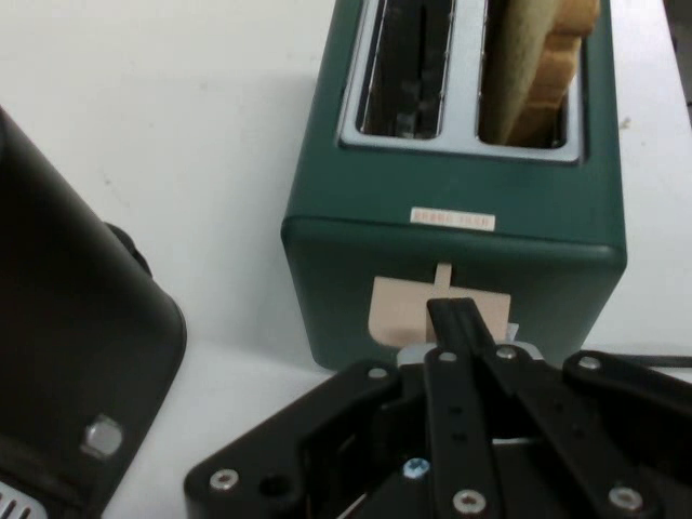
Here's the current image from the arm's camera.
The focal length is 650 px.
Operator: What's the depth to the spot at (77, 357) (millimetres)? No need to be exact. Digits only.
Robot: 295
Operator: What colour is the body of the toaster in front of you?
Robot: The toaster's body is dark green.
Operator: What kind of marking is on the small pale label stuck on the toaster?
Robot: Faint reddish printed characters
Operator: How far away does the surface at (123, 124) sit from the point where this was shot (millimetres)? No need to be exact. Digits only.
Robot: 497
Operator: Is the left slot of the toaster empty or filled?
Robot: Empty
